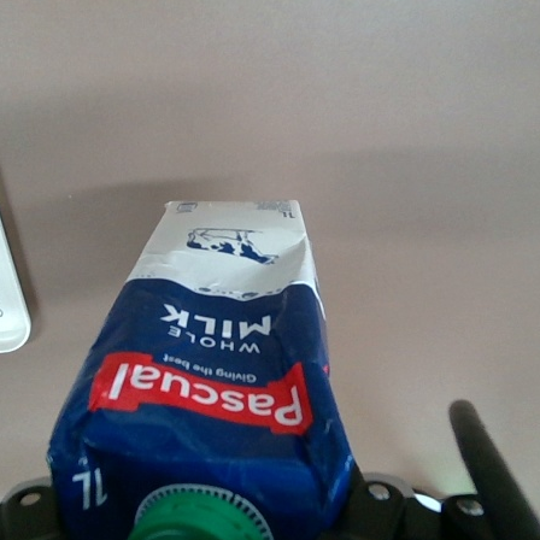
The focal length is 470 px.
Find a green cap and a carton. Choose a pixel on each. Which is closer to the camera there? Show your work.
Green cap: at (189, 538), depth: about 9.0 cm
Carton: at (213, 379), depth: about 12.0 cm
Compare the depths: 9.0 < 12.0
Closer: green cap
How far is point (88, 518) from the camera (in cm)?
10.0
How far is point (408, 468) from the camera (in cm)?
60.7
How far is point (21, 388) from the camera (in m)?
0.518
